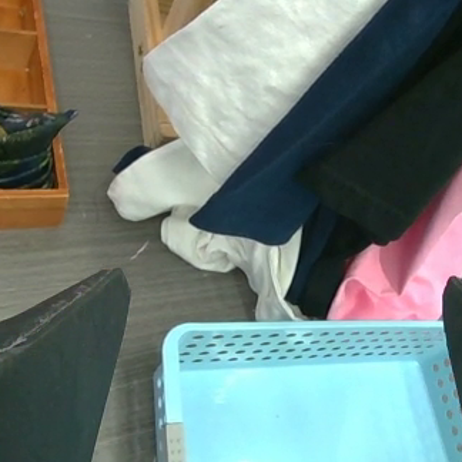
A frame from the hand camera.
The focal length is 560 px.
How far must the end effector move forward until its tips are level with the blue basket at (x=307, y=341)? -> The approach-axis offset between the TCP and the blue basket at (x=307, y=341) is 127 mm.
You're trying to reach the blue basket at (x=307, y=341). Move left or right? -> Horizontally, the blue basket at (x=307, y=341) is offset from the gripper to the right.
